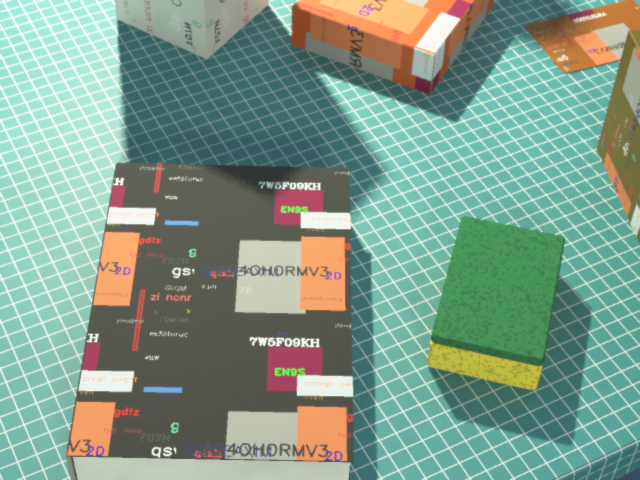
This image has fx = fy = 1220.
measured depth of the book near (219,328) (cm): 60.2
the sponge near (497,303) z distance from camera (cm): 62.6
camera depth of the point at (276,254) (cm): 63.6
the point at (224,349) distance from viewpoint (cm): 59.3
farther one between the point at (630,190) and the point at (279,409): point at (630,190)
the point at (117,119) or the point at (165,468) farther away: point at (117,119)
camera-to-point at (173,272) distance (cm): 62.6
